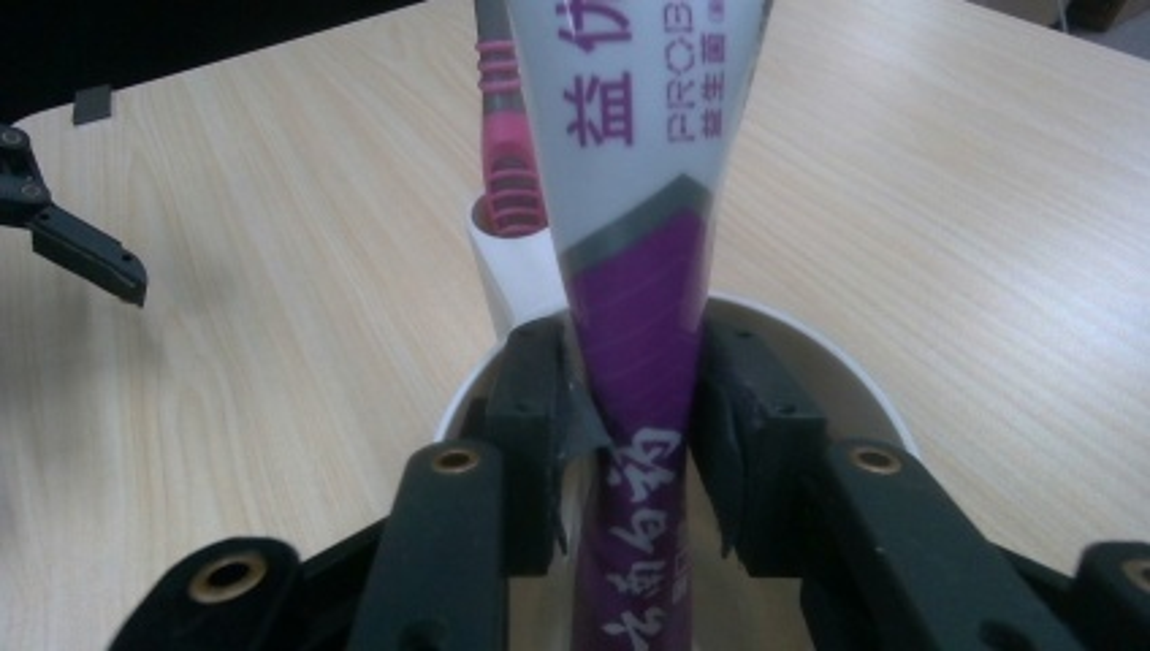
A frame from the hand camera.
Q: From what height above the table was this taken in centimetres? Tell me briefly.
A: The camera is 18.1 cm above the table.
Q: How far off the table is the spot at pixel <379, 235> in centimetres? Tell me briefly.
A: Measured up from the table, the spot at pixel <379, 235> is at 0.0 cm.
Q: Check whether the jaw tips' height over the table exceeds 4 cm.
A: Yes
